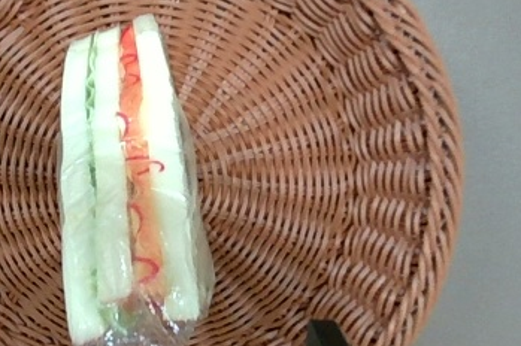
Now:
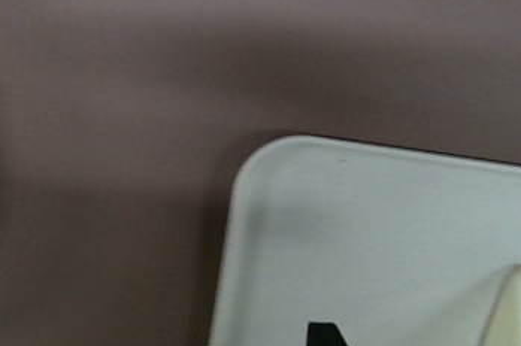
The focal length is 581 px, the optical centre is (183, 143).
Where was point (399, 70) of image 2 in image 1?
out of view
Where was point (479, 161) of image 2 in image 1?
out of view
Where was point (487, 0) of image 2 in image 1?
out of view
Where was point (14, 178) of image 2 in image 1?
hidden
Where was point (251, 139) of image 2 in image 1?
out of view
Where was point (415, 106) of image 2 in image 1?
out of view
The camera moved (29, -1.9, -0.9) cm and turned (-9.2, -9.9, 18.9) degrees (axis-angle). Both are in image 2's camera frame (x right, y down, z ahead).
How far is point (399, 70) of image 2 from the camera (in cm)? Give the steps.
Match in image 1: out of view, so can't triangulate
Depth by eye ~ 28.0 cm
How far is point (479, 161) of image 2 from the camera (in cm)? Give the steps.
Match in image 1: out of view, so can't triangulate
Depth by eye ~ 28.8 cm
